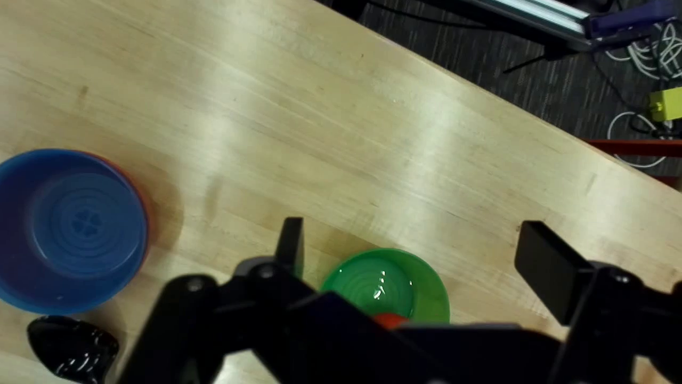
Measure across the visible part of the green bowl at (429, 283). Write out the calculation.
Physical size: about 11.2 cm
Opposite edges: (328, 274), (446, 292)
Apparent size = sqrt((446 - 328)^2 + (292 - 274)^2) = 119 px
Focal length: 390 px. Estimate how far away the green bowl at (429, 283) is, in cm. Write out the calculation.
Distance from the camera = focal length * physical size / apparent size = 390 * 11.2 / 119 = 36.7 cm
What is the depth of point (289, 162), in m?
0.358
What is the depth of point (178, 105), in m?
0.342
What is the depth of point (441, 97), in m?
0.373
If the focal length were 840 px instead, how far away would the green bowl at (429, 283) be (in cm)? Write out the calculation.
Distance from the camera = focal length * physical size / apparent size = 840 * 11.2 / 119 = 79.1 cm
